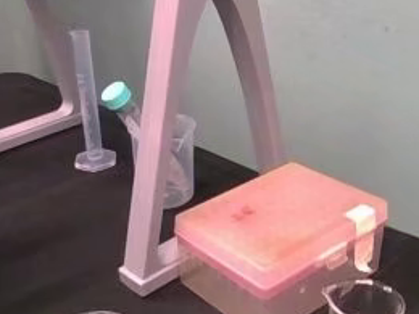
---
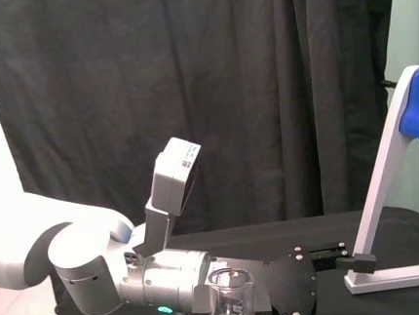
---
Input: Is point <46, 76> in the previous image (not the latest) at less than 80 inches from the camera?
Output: Yep
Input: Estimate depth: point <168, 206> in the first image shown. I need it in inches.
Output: 21.2 inches
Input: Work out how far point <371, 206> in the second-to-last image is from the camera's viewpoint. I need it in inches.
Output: 17.1 inches
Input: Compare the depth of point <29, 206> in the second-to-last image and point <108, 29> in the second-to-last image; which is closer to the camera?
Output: Point <29, 206> in the second-to-last image
